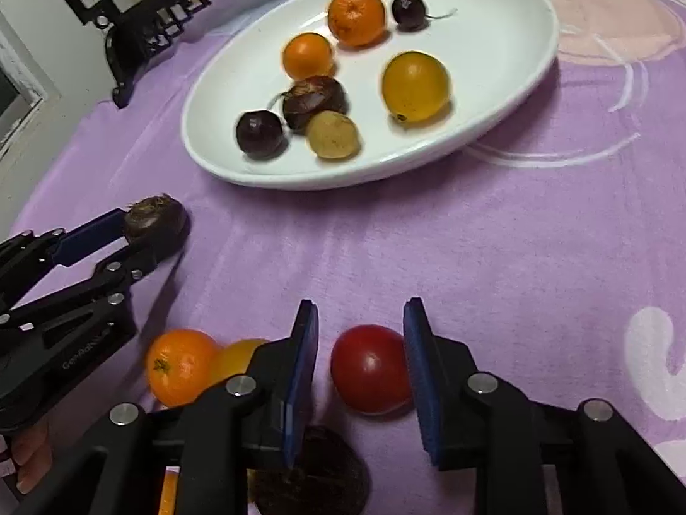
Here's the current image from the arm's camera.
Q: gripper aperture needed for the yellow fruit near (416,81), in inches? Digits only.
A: 1.3
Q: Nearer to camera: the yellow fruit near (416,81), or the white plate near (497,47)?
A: yellow fruit
